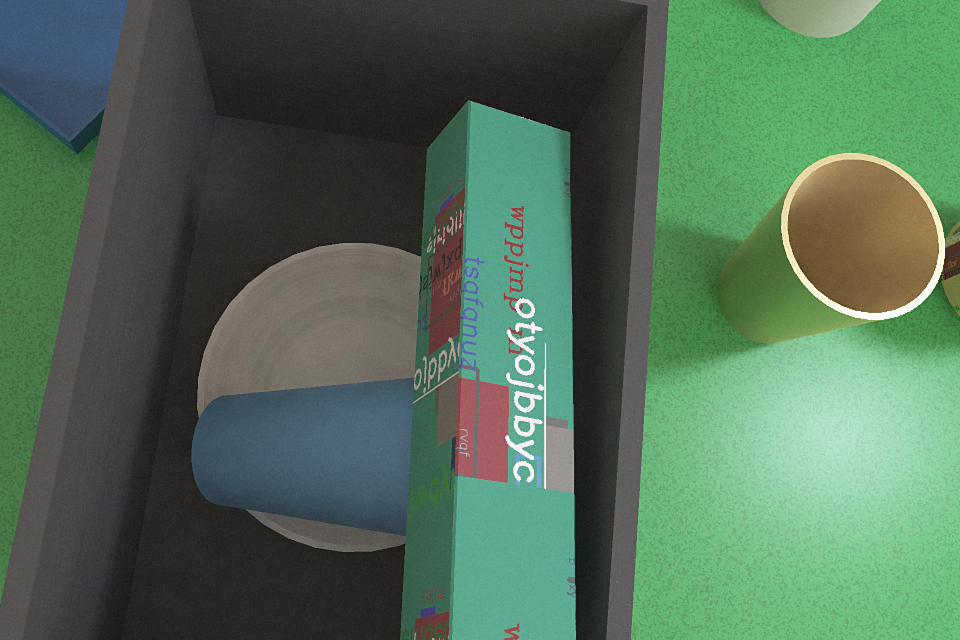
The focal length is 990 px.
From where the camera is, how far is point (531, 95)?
0.470 m

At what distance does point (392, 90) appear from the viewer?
0.480m

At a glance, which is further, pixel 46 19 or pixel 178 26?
pixel 46 19

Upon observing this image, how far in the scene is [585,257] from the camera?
1.440 feet

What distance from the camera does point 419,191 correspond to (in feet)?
1.752

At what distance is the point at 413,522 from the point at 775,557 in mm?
251

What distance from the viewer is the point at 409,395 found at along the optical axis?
1.279ft

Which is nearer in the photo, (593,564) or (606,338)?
(593,564)

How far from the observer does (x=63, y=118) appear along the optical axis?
0.514m

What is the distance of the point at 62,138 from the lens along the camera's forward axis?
504 mm

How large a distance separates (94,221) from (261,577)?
0.212 m

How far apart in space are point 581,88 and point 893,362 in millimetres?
246

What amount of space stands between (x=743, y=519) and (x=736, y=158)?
0.668 feet

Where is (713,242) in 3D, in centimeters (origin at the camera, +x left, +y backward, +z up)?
(-13.1, -55.6, 4.3)

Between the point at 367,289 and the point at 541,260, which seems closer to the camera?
the point at 541,260

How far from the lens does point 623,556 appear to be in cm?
33.7

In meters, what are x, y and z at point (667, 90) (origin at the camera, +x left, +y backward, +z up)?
(-0.108, -0.574, 0.133)
